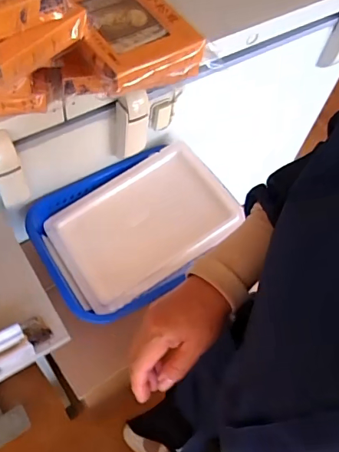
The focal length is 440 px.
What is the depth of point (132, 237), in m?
0.879
